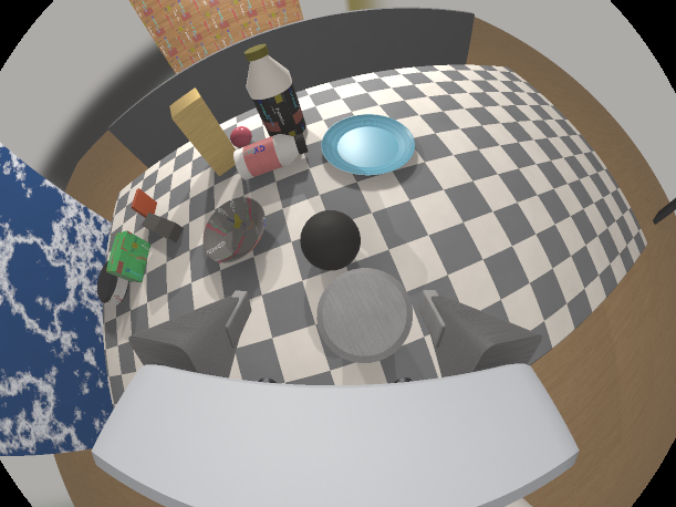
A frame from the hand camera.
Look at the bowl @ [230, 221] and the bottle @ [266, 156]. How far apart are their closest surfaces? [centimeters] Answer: 4.1
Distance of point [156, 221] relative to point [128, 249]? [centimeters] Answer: 6.9
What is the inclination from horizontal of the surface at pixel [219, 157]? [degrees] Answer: 90
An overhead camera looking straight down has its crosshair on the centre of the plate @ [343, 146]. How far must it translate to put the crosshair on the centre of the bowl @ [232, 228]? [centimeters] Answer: 22.8
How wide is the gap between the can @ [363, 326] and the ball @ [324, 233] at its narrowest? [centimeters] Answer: 3.8
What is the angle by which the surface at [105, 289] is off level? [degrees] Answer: 2
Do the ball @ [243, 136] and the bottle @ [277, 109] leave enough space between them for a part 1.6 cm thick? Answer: yes
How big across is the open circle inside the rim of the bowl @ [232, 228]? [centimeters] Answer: 9.2
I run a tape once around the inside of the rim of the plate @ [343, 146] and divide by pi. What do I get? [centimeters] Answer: 13.8
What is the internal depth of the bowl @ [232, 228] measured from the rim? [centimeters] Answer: 2.5
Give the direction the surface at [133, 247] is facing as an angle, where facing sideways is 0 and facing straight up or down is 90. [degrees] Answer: 0
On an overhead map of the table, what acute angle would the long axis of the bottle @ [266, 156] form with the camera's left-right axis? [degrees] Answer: 13
